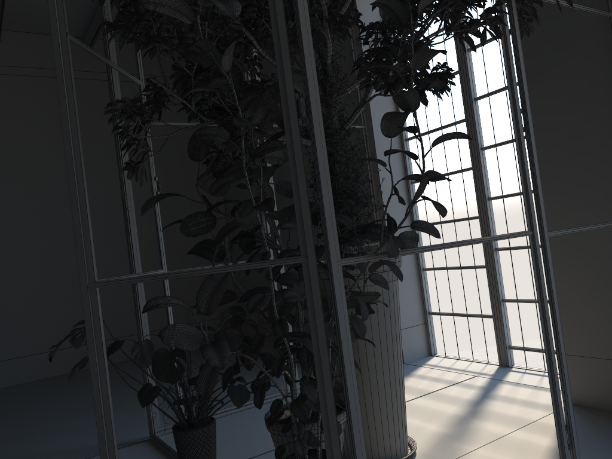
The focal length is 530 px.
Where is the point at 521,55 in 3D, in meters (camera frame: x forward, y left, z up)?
(2.41, -0.98, 0.79)

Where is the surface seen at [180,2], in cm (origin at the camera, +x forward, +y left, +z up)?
(160, 38, 69)

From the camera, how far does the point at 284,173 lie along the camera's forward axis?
21.0 feet

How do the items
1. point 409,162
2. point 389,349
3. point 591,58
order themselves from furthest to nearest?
point 409,162 > point 591,58 > point 389,349

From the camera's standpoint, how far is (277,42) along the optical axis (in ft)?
5.79

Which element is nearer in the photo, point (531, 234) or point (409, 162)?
point (531, 234)

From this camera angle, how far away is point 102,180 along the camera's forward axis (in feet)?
23.1

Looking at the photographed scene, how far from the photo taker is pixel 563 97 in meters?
3.20

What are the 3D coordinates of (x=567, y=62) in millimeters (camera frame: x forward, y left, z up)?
(3164, -1561, 997)

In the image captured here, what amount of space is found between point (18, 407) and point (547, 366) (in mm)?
4893

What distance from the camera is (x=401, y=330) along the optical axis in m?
4.95

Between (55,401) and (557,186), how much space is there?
486cm

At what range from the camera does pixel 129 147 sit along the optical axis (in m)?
2.48

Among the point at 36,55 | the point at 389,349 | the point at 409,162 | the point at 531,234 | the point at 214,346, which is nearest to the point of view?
the point at 214,346

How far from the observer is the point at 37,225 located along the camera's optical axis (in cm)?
657

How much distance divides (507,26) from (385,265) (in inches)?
49.5

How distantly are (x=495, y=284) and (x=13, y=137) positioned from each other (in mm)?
5804

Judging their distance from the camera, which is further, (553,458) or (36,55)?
(36,55)

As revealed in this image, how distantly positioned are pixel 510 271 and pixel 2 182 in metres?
5.80

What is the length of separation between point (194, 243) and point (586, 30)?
5751mm

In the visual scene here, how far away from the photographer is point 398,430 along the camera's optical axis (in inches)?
111

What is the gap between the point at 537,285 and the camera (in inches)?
91.7
